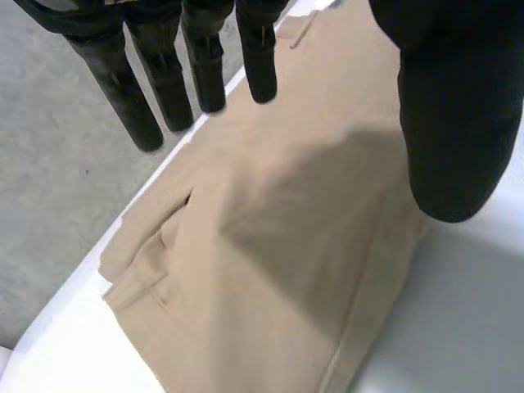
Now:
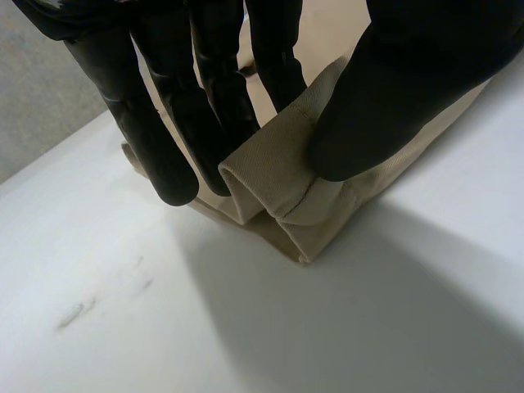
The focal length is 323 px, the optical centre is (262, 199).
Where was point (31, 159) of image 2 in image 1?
[60, 283]
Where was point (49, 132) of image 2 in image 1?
[71, 252]
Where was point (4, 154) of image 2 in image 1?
[35, 286]
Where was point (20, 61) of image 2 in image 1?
[30, 197]
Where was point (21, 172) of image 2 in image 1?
[53, 299]
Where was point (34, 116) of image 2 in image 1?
[54, 242]
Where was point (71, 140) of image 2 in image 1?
[92, 257]
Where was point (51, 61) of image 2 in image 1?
[57, 188]
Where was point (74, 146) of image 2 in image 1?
[95, 264]
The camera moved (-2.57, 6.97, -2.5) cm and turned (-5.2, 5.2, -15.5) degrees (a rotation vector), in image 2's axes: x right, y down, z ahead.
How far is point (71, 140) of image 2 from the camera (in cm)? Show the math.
Match in image 1: (92, 257)
Lens distortion: small
Without the rotation = (92, 257) rotated by (5.2, -5.2, 15.5) degrees = (48, 176)
Disparity in y = 176 − 140 = 36 px
Pixels from centre = 176 − 199 = -23 px
Depth = (focal length × move down − pixels from centre × move ahead) / disparity = (323 × 6.97 − (-23) × (-2.5)) / 36 = (2251.31 − 57.5) / 36 = 2193.81 / 36 = 60.9 cm
